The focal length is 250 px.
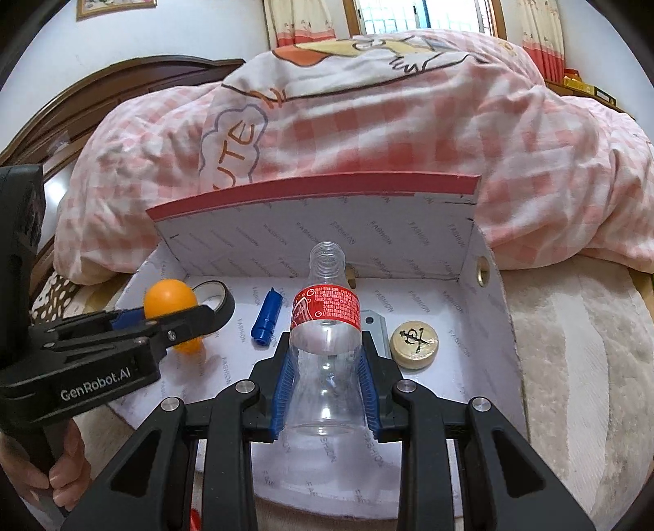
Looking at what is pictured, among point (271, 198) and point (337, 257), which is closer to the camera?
point (337, 257)

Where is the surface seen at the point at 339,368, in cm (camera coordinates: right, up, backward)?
(0.5, -3.6, -9.1)

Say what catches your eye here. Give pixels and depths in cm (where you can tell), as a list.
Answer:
- ball (167,299): 13.6 cm
- empty clear plastic bottle (325,326)
- pink checked quilt (368,122): 15.8 cm

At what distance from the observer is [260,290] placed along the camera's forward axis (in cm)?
21.4

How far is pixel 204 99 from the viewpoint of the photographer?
0.26 metres

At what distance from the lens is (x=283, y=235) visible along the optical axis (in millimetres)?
189

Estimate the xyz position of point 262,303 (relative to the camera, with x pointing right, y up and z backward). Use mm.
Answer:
(-54, -24, -202)

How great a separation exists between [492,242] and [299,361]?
15.2 cm

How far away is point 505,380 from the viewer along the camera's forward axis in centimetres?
8.9

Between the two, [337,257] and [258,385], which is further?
[337,257]

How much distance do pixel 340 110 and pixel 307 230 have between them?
0.322 ft

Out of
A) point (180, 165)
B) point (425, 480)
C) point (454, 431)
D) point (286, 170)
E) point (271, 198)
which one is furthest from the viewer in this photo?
point (180, 165)

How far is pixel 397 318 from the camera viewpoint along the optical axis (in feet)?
0.56

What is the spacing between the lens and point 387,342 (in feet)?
0.48

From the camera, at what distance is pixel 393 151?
15.5cm

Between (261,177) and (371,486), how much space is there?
0.24m

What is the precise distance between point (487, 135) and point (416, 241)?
98 millimetres

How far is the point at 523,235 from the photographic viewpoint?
0.445 feet
